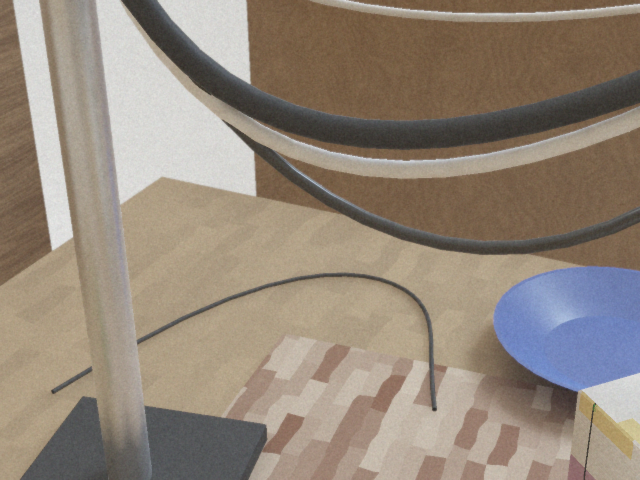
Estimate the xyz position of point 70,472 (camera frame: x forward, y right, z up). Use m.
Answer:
(0.576, -0.136, -0.127)

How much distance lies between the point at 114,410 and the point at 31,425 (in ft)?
0.407

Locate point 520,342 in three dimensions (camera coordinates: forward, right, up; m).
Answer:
(0.681, 0.129, -0.066)

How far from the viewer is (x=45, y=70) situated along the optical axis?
321.0cm

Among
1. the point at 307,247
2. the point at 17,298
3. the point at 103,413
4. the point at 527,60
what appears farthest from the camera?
the point at 527,60

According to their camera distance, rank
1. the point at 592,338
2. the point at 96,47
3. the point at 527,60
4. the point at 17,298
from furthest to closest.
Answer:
the point at 527,60, the point at 17,298, the point at 592,338, the point at 96,47

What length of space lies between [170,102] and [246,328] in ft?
7.551

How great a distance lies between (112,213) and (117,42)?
3.070 meters

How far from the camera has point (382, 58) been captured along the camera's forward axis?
1.001 metres

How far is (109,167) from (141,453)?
164 mm

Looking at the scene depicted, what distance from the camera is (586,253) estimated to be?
0.993 meters

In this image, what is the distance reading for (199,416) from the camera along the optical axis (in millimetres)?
617

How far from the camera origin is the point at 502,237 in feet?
3.368

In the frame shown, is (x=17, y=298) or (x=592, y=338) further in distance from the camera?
(x=17, y=298)

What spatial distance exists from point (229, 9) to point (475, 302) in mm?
3153

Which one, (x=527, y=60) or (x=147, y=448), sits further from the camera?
(x=527, y=60)

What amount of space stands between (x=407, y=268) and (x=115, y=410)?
1.037 feet

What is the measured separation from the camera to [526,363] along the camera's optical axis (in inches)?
25.36

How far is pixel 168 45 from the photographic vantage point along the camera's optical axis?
44.0 cm

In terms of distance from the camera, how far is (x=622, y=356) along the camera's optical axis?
68.2 cm

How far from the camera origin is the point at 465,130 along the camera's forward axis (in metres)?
0.425

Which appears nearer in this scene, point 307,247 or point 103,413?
point 103,413

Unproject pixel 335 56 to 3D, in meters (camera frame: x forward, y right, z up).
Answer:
(1.023, 0.015, 0.178)
